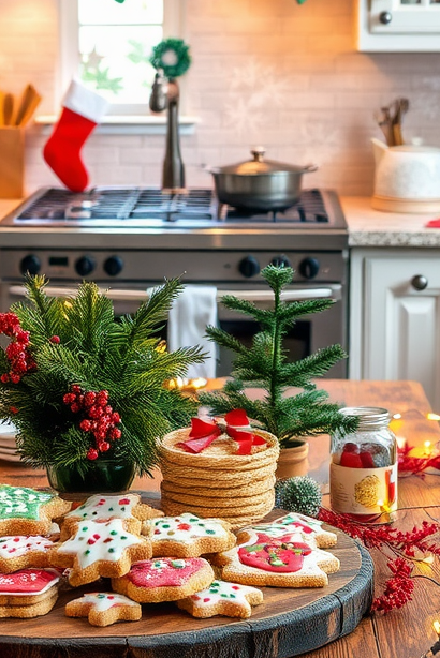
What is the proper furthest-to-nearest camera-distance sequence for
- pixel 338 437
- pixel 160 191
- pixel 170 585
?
1. pixel 160 191
2. pixel 338 437
3. pixel 170 585

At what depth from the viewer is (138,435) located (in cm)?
175

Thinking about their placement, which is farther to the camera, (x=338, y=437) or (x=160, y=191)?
(x=160, y=191)

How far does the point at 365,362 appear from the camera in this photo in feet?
13.1

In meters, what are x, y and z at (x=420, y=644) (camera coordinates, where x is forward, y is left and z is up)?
(1.53, -0.21, -0.33)

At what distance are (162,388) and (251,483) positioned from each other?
0.17 metres

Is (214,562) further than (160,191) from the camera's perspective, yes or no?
No

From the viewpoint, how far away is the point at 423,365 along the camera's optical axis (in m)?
4.02

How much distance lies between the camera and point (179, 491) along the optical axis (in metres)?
1.75

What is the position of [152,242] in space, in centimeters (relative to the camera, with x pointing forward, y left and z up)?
(386, 18, 23)

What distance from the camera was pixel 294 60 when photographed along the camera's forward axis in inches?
177

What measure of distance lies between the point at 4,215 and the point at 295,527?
2.61 metres

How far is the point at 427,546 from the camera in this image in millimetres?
1797

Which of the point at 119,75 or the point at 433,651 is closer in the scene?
the point at 433,651

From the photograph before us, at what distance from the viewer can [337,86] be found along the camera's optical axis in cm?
450

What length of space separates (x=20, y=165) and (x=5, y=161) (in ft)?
0.17

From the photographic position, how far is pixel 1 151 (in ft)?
14.6

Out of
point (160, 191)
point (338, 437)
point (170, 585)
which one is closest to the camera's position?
point (170, 585)

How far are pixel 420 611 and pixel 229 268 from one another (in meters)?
2.31

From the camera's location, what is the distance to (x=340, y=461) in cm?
187

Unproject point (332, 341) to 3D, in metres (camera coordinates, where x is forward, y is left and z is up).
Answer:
(3.95, -0.30, -0.03)

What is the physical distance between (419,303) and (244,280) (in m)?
0.49

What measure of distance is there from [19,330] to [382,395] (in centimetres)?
97
